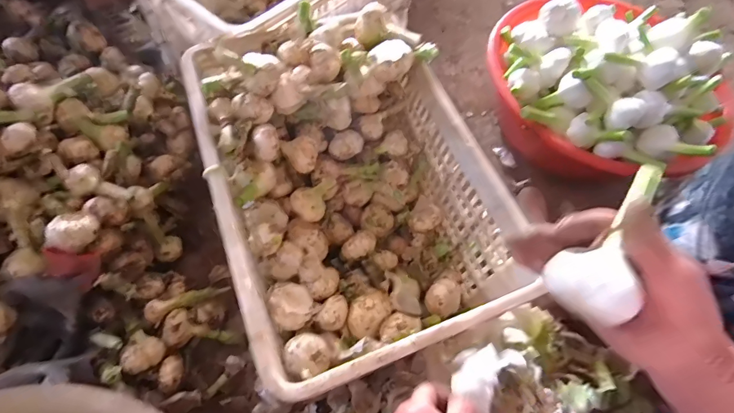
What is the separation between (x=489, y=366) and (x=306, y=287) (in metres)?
0.265

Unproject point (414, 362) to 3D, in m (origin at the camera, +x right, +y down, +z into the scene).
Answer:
(0.066, 0.217, 0.560)

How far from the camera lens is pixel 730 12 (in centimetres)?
124.3

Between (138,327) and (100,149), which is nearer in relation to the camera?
(138,327)

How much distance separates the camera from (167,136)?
29.74 inches

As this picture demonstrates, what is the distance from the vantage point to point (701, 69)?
2.557 ft

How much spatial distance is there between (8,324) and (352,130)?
1.807 ft

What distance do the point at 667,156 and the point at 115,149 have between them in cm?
91.2

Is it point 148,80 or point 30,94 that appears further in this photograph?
point 148,80

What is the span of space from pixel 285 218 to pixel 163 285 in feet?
0.815

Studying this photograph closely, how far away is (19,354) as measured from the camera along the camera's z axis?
547 millimetres

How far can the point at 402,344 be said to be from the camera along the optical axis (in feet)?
1.366

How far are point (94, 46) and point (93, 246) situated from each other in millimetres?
493

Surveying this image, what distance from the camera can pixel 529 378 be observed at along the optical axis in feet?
1.711

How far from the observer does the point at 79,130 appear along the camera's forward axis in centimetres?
64.5

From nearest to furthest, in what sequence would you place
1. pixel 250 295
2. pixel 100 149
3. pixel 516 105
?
pixel 250 295 → pixel 100 149 → pixel 516 105

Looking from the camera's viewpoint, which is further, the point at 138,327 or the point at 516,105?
the point at 516,105

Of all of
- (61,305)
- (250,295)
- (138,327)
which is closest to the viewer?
(250,295)

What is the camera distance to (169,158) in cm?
70.3

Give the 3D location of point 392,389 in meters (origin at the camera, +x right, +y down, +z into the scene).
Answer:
(0.036, 0.257, 0.564)

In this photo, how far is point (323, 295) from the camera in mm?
563

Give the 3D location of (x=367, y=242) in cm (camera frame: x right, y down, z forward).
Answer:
(0.0, 5.5, 62.0)

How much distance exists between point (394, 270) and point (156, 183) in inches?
16.82
